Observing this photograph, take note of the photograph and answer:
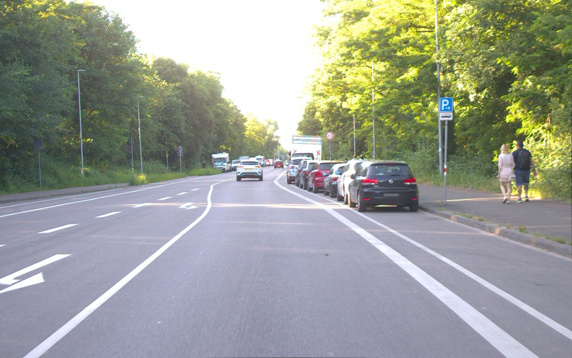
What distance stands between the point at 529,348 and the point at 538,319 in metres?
1.58

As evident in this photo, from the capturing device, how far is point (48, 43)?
58038 mm

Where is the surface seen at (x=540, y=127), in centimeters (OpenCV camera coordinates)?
(917, -168, 3647)

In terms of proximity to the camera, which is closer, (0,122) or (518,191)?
(518,191)

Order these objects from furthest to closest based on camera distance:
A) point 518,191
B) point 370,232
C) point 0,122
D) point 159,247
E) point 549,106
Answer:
point 0,122, point 549,106, point 518,191, point 370,232, point 159,247

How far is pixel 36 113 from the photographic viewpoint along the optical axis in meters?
60.4

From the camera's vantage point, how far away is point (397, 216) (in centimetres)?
2661

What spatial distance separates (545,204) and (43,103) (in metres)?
37.5

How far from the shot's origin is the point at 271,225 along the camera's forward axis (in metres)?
23.5

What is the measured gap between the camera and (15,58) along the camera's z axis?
55465 mm

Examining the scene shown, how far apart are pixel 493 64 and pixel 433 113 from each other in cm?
1526

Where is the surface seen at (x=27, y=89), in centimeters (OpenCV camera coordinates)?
(-1301, -435, 5179)

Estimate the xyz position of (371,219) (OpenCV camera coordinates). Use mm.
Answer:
(2181, 1094, 25324)

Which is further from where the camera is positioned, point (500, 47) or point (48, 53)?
point (48, 53)

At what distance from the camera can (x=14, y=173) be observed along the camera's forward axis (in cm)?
5824

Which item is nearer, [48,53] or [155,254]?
[155,254]

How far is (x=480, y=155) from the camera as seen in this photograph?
1816 inches

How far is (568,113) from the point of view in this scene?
32.9 meters

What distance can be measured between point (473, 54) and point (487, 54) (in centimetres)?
54

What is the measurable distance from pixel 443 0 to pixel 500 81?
10713mm

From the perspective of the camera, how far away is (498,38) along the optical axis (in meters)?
40.0

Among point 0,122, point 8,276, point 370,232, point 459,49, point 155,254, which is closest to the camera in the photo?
point 8,276

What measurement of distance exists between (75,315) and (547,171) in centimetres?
2457
